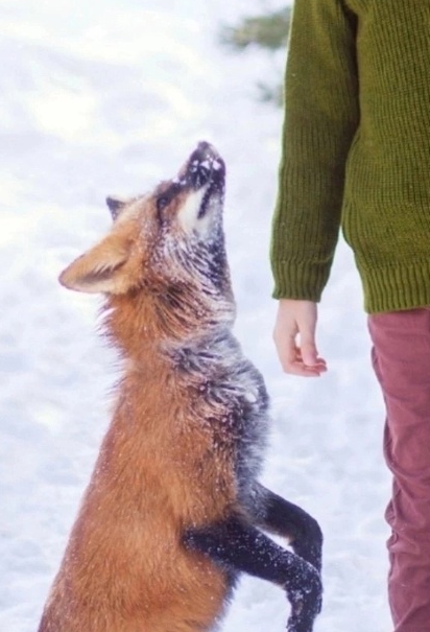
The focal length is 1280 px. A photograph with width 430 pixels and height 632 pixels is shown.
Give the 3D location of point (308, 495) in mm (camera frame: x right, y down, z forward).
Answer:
(240, 461, 3253)

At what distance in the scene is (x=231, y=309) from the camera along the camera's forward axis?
2306 millimetres

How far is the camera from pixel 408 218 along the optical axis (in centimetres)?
212

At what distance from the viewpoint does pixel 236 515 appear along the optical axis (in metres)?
2.24

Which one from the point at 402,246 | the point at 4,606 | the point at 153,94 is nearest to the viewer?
the point at 402,246

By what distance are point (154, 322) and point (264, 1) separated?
3.09 metres

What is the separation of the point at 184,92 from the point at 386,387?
120 inches

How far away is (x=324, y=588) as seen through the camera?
9.52 feet

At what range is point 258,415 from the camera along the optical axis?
2310 mm

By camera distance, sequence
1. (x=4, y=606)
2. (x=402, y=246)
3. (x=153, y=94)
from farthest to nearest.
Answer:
(x=153, y=94) > (x=4, y=606) > (x=402, y=246)

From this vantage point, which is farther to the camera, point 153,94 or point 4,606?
point 153,94

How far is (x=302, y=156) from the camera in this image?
88.4 inches

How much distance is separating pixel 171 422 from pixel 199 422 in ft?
0.16

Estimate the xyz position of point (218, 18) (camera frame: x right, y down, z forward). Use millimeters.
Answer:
(18, -1329, 5837)

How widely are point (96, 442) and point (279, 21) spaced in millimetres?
1894

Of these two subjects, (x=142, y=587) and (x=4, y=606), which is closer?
(x=142, y=587)

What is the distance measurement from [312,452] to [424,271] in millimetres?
1432

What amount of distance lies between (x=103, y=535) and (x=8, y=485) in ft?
2.72

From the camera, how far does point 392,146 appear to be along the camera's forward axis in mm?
2125

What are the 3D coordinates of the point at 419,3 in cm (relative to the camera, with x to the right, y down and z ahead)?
(33, -50, 208)

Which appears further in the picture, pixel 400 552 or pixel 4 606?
pixel 4 606

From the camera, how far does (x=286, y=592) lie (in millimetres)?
2283

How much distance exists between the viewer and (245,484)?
2.27 m
